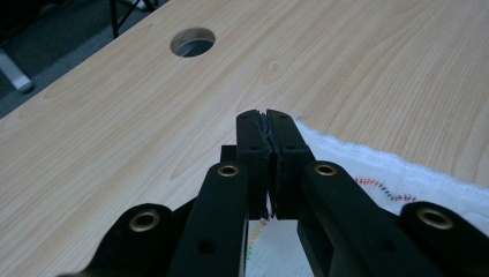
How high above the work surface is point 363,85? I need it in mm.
0 millimeters
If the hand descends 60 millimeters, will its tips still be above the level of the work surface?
yes
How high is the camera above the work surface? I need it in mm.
170 millimeters
